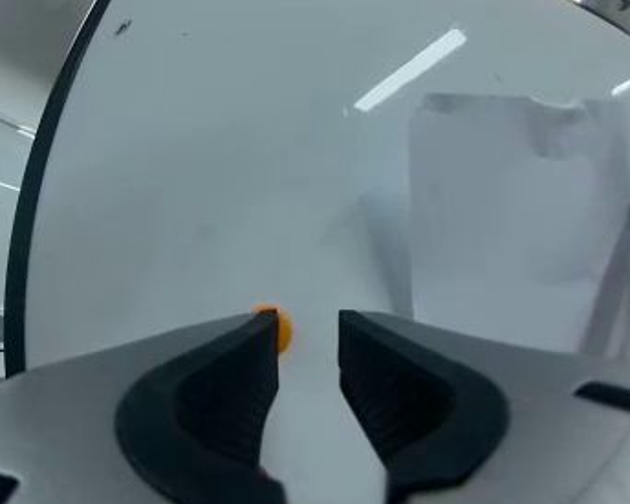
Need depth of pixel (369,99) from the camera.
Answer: 19.7 centimetres.
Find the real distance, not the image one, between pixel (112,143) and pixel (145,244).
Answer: It comes to 8.7 centimetres.
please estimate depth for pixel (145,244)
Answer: It's roughly 17.0 centimetres from the lens.
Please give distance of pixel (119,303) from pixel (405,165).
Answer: About 22.3 centimetres apart.
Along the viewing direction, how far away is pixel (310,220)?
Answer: It's roughly 18.3 centimetres from the lens.
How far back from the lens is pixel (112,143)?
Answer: Approximately 17.2 centimetres.
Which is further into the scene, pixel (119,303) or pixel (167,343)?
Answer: Pixel (119,303) is the farther one.
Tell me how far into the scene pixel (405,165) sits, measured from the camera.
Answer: It's roughly 19.4 centimetres from the lens.
